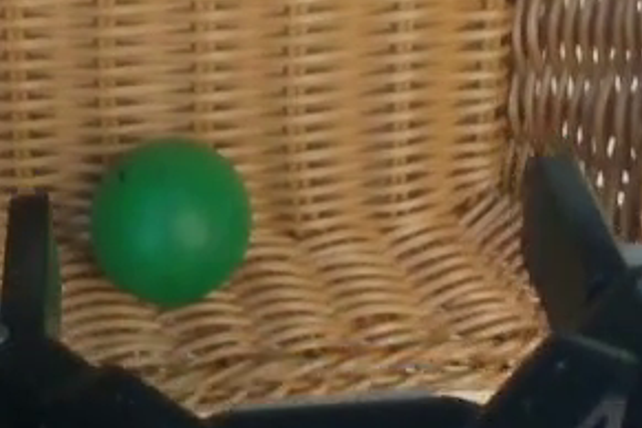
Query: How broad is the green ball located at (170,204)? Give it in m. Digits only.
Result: 0.043
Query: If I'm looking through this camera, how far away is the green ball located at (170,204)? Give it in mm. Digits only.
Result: 356
